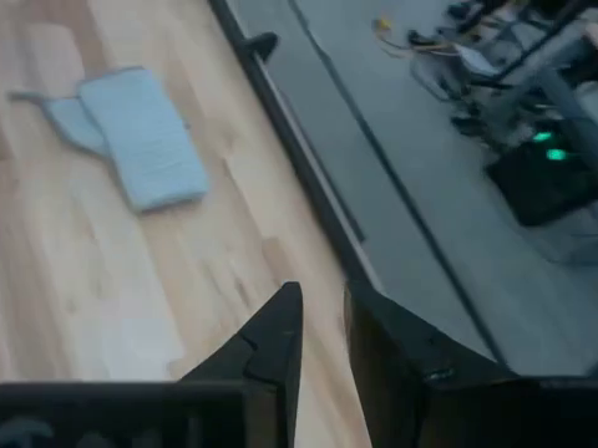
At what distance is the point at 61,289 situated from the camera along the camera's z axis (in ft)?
1.14

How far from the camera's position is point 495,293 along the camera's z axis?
2.12 m

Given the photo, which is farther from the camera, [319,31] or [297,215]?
[319,31]

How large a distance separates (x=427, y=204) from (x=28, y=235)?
2066 mm

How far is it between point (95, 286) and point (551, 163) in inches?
106.03

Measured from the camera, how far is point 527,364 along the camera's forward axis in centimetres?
198.1

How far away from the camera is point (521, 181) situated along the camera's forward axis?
2568 millimetres

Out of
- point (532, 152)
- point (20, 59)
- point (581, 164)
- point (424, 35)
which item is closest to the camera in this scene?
point (20, 59)

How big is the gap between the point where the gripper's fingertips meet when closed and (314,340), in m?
0.36

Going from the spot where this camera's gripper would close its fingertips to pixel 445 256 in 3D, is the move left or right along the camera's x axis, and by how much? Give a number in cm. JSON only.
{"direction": "right", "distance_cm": 72.5}

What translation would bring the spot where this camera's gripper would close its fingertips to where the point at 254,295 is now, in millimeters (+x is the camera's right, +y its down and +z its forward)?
(-55, 60, 335)

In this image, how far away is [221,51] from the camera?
60.1cm

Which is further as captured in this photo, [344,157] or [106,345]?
[344,157]

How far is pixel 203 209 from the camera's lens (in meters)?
0.46

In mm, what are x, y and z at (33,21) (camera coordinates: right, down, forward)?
(-311, -236, 456)

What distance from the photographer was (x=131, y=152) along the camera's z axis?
1.351ft

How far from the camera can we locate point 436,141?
256.7 centimetres

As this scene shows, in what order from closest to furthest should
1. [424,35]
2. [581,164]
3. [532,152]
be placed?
[581,164] < [532,152] < [424,35]

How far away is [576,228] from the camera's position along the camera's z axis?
295.1 cm

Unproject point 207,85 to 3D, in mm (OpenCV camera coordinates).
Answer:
(-127, -191, 554)

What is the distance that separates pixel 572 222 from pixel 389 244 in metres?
1.91

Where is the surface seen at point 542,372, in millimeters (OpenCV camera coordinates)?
(1190, 729, 2008)

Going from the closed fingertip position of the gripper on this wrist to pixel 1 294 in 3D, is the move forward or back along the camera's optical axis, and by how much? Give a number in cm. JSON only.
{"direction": "forward", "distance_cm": 21.4}

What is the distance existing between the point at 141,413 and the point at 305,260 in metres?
0.47

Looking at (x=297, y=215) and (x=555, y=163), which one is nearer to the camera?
(x=297, y=215)

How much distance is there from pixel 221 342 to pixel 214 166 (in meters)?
0.21

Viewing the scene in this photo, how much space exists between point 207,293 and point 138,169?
0.478 feet
